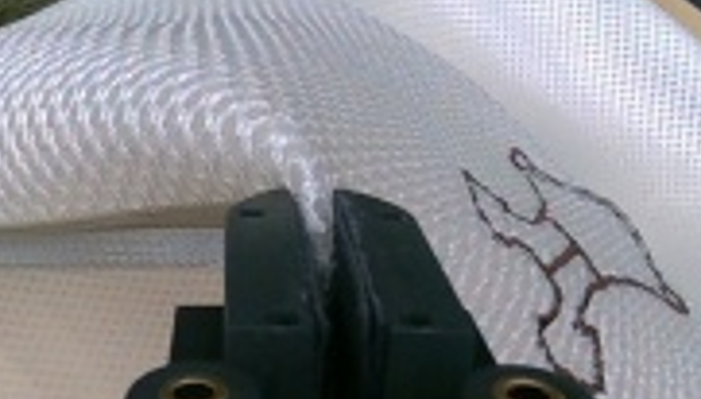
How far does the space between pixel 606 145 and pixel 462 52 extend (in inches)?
2.70

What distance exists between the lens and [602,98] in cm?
36.2

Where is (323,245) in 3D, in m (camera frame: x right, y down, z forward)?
(-0.004, 0.006, 0.114)

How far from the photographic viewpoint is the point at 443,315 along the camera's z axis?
0.08 meters

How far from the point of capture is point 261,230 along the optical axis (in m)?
0.10

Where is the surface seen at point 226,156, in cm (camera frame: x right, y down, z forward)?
(-2.1, -0.7, 14.1)

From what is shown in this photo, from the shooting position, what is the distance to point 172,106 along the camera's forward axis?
147 mm

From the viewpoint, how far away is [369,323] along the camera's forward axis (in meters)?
0.08

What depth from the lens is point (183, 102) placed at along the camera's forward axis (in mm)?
148

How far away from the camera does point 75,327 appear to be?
0.852 ft

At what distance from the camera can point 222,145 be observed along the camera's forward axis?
0.462 feet

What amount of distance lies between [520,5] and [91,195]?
26.5 cm

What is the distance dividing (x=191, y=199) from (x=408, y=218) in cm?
5.2

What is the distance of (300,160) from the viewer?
0.14 metres

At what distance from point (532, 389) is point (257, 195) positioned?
60 millimetres

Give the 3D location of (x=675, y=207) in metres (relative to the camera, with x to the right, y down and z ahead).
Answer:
(0.123, 0.003, 0.343)
